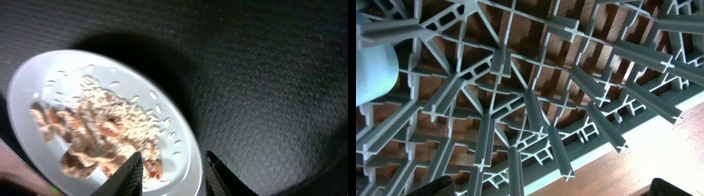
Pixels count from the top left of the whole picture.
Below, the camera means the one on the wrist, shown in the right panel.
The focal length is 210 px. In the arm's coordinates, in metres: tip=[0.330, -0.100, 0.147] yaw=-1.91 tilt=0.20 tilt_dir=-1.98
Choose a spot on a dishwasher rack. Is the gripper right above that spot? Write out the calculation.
Dishwasher rack: at (527, 108)
Going straight down, the gripper lands at: (529, 108)
Error right in the picture ≈ -0.001 m
Error up in the picture ≈ -0.004 m
Picture right, in the arm's axes = (cos(yaw), sin(yaw)) = (cos(-1.91), sin(-1.91)) = (-0.333, -0.943)
Picture up, in the arm's axes = (-sin(yaw), cos(yaw)) = (0.943, -0.333)
Move = error right × picture right + error up × picture up = -0.001 × (-0.333, -0.943) + (-0.004) × (0.943, -0.333) = (-0.003, 0.002) m
New position = tip + move = (0.330, -0.100) + (-0.003, 0.002) = (0.327, -0.098) m
Distance to move = √((-0.003)² + 0.002²) = 0.004 m
Lined up (within 0.02 m)? 0.004 < 0.02, so yes
